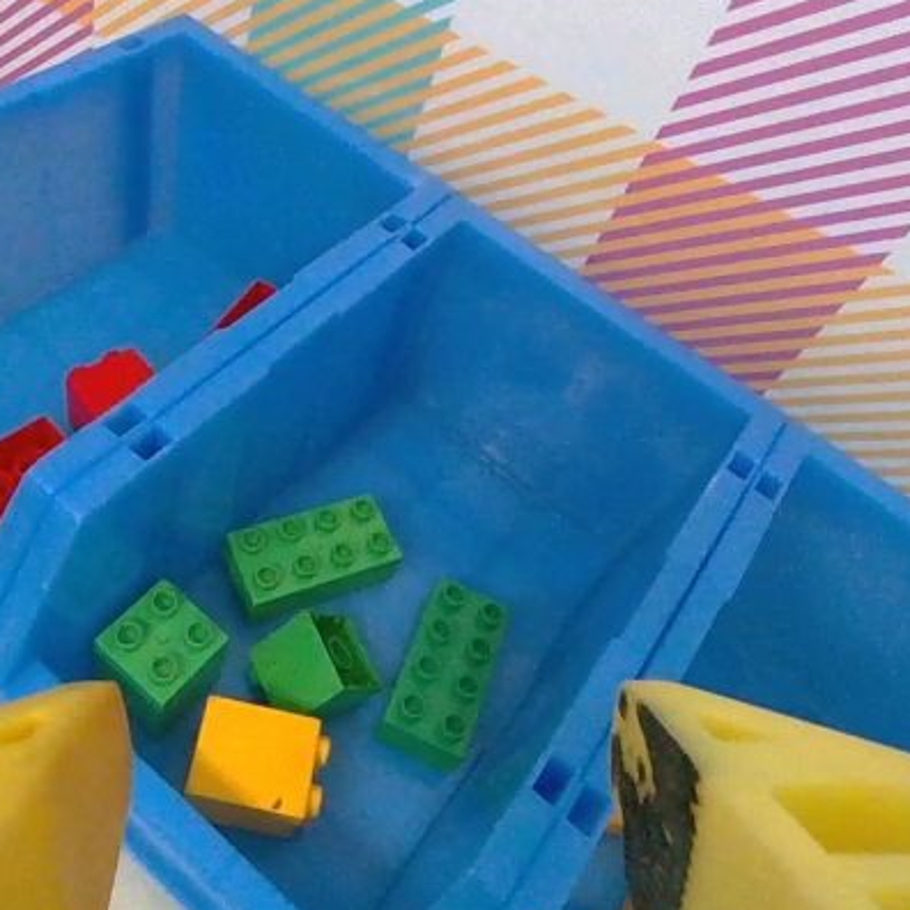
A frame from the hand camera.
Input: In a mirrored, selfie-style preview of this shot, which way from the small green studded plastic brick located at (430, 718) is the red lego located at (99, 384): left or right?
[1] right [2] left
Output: 1
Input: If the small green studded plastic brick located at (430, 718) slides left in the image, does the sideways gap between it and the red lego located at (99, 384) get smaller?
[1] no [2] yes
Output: 2
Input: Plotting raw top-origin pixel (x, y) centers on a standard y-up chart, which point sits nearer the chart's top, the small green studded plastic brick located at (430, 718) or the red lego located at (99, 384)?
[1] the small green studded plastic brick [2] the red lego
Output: 1
